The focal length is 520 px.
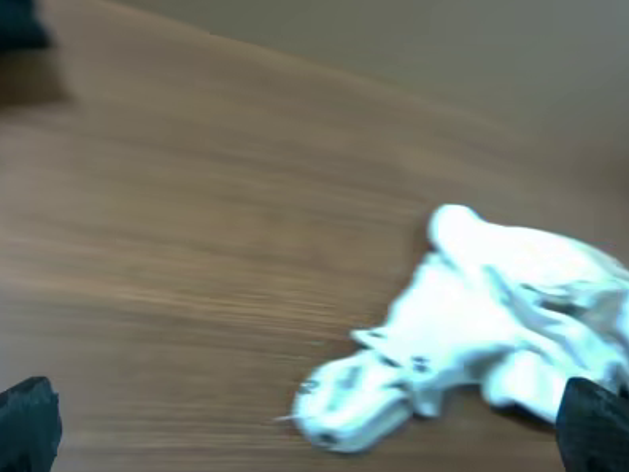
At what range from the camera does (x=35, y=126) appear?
0.336m

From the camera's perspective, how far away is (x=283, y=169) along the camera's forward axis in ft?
1.323

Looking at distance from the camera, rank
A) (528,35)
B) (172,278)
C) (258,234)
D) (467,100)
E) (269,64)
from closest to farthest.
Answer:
(172,278) → (258,234) → (269,64) → (528,35) → (467,100)

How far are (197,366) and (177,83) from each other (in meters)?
0.279

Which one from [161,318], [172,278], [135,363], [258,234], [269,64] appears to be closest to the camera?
[135,363]

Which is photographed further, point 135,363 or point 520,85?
point 520,85

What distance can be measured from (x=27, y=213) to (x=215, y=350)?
0.130m

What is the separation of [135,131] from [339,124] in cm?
20.0

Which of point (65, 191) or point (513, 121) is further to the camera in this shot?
point (513, 121)

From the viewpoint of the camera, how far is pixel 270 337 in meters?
0.281

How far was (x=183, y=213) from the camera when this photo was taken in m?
0.326

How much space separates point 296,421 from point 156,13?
1.483ft

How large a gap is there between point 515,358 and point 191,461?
19.1 centimetres

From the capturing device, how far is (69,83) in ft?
1.264

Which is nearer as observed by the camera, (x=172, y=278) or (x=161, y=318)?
(x=161, y=318)

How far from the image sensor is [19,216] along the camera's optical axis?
278 millimetres

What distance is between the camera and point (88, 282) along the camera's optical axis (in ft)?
0.867

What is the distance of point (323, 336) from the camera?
29.5 cm

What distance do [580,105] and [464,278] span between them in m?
0.447

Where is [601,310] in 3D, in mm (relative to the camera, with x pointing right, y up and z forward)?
(200, -52, 360)

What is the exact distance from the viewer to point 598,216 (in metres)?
0.557

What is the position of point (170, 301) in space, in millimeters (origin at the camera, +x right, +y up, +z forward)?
(-76, -34, 274)

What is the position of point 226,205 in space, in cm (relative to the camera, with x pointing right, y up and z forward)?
(-6.0, 2.0, 34.8)
